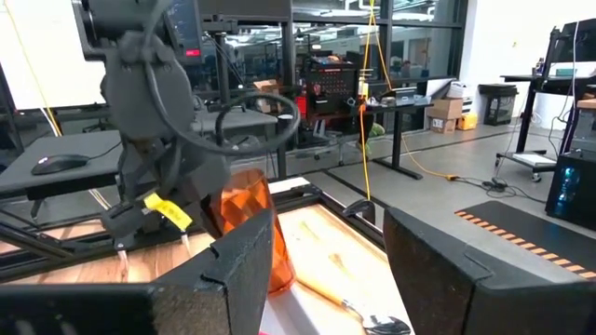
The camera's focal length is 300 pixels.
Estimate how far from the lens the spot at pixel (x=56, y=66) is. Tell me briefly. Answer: The spot at pixel (x=56, y=66) sits about 2.22 m away.
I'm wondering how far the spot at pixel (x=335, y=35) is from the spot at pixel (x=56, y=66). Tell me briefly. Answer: Looks like 3.08 m.
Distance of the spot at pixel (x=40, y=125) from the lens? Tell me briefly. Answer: Approximately 2.50 m.
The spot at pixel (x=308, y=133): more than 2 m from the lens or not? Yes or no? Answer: yes
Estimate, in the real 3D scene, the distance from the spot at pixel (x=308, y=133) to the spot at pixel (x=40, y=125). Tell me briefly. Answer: Best guess: 2.68 m.
